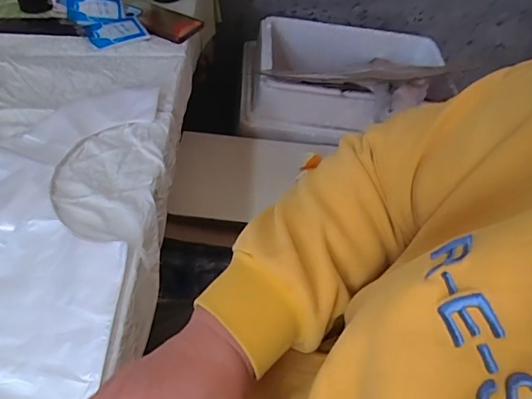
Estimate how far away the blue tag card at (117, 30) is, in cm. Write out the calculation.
Edges: (87, 38), (143, 26)
True span ≈ 9.4 cm
Span in pixels = √((143 − 87)² + (38 − 26)²) = 57 px
Focal length ≈ 430 px
Distance from the camera = focal length × true span / span in pixels = 430 × 9.4 / 57 = 70.9 cm
